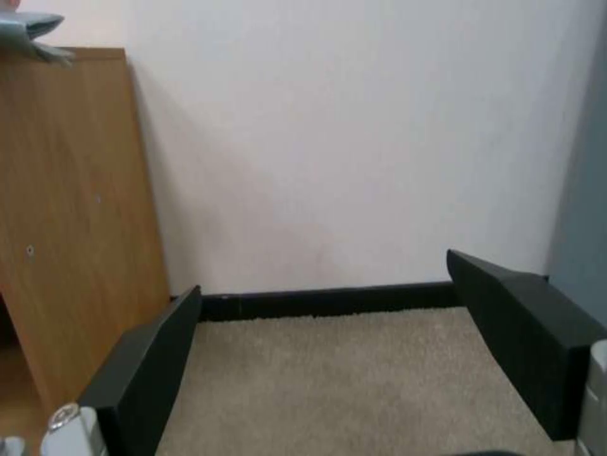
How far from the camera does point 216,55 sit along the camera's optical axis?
1.804 ft

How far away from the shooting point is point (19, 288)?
327 millimetres

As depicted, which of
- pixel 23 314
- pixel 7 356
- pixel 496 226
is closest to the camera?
pixel 23 314

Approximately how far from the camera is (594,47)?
54.8 centimetres

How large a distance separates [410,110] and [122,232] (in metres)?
0.546

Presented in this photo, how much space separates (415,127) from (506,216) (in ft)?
0.852

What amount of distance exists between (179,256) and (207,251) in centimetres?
6.5

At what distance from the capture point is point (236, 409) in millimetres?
560

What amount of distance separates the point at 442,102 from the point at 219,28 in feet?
1.385

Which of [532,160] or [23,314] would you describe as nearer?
[23,314]

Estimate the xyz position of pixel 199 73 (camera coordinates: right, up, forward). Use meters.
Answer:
(-0.191, 0.216, 0.558)

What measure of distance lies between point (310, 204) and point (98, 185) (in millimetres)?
373

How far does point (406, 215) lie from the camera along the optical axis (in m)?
0.648

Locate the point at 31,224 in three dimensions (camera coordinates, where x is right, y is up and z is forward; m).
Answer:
(-0.308, 0.005, 0.343)

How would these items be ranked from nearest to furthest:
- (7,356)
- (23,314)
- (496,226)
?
(23,314) < (7,356) < (496,226)

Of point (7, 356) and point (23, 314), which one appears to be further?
point (7, 356)

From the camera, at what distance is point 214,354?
653 millimetres

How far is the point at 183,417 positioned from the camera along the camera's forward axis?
55.0cm

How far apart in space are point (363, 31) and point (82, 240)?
1.681 ft

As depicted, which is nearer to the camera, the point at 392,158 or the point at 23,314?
the point at 23,314

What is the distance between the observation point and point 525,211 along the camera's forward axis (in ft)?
2.125

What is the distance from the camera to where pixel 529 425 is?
1.688 ft

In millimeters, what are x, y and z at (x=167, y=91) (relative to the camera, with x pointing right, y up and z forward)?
(-254, 194, 568)
